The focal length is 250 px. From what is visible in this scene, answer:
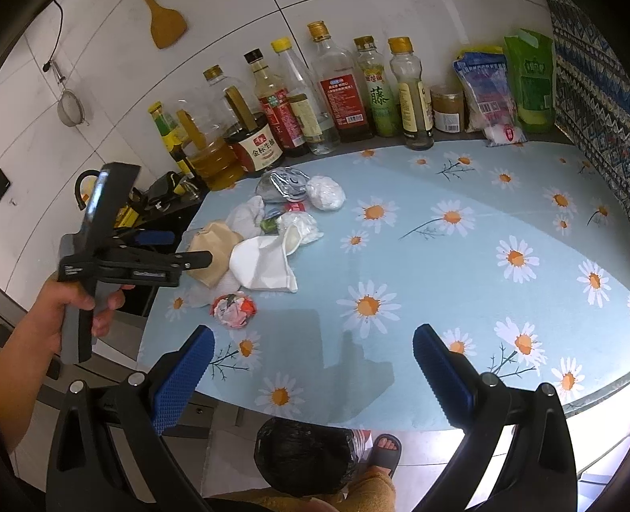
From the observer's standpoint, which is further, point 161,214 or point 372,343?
point 161,214

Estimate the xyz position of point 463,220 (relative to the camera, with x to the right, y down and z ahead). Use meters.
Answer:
(0.186, -0.046, 0.266)

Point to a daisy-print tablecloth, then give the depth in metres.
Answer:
(434, 267), 0.247 metres

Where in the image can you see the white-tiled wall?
(114, 68)

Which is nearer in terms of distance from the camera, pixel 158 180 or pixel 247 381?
pixel 247 381

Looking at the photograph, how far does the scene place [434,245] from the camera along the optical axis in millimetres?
263

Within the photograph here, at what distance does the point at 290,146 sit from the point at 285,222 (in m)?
0.241

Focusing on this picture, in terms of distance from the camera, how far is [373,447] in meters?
0.745

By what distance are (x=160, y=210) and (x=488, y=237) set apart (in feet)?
2.646

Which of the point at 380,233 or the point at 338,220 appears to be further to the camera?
the point at 338,220

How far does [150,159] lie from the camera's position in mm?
605

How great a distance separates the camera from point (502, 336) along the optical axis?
0.176m

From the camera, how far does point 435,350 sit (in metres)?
0.086

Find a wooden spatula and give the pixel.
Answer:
[164,24]

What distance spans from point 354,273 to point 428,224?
113 millimetres

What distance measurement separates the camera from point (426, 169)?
0.340 m

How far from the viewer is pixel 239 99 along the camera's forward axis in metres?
0.365

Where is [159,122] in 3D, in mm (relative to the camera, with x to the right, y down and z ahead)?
(-370, -323, 439)

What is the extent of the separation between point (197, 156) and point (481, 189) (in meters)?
0.539

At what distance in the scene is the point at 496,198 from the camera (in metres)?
0.264
